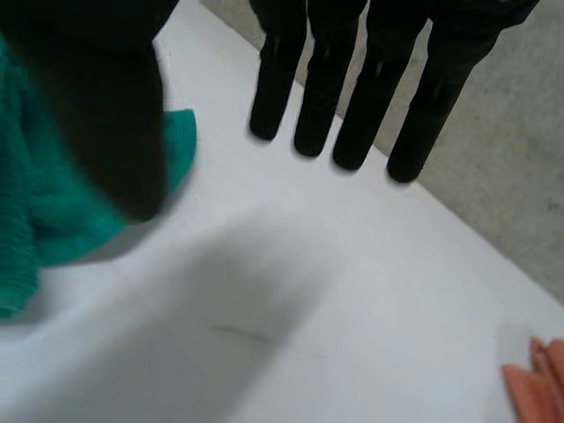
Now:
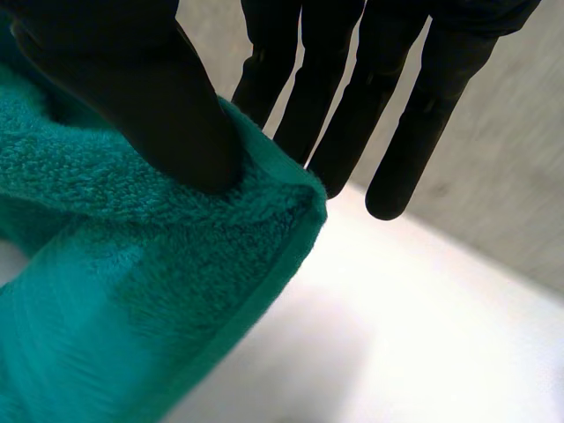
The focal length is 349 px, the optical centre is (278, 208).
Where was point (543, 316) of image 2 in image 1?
[485, 285]
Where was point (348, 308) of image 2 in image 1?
[301, 242]
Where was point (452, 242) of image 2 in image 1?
[421, 202]
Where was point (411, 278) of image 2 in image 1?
[371, 226]
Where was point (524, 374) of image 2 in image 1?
[452, 330]
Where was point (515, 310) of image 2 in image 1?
[461, 275]
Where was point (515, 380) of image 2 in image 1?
[442, 334]
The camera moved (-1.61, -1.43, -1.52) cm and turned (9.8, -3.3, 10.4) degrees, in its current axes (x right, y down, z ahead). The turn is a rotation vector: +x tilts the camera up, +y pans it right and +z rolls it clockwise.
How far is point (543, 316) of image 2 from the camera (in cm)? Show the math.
In image 1: (485, 285)
Lens distortion: small
Corrected for the turn = (485, 285) rotated by (-9.8, 3.3, -10.4) degrees = (541, 310)
Shift in y = 310 - 316 = -6 px, too small to triangulate
Depth ≈ 42.8 cm
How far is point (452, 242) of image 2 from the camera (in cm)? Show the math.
In image 1: (421, 202)
Lens distortion: small
Corrected for the turn = (421, 202) rotated by (-9.8, 3.3, -10.4) degrees = (448, 234)
Shift in y = 234 - 242 = -8 px, too small to triangulate
Depth ≈ 54.9 cm
